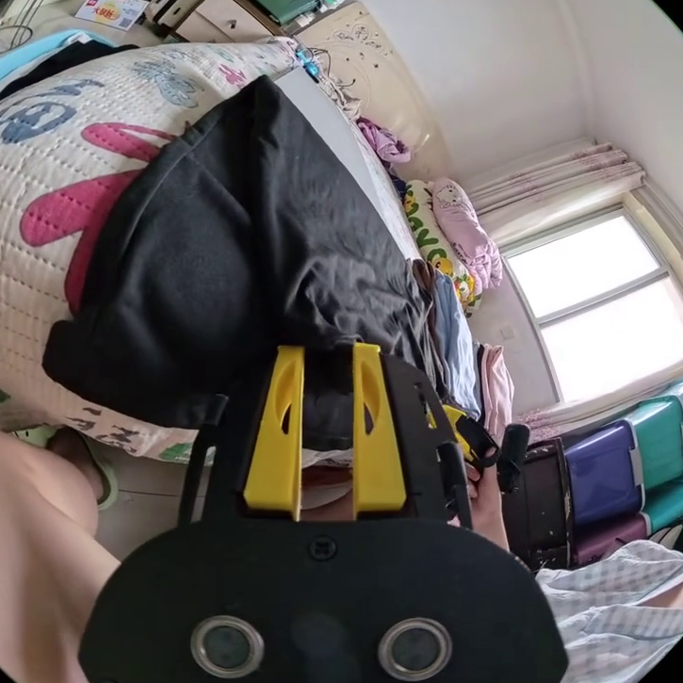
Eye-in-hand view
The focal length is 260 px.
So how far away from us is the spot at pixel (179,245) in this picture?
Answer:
about 5 in
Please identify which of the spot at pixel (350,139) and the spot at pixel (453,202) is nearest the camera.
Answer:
the spot at pixel (350,139)
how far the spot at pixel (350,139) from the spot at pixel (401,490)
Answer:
about 52 in
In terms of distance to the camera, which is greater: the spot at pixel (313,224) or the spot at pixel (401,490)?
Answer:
the spot at pixel (313,224)
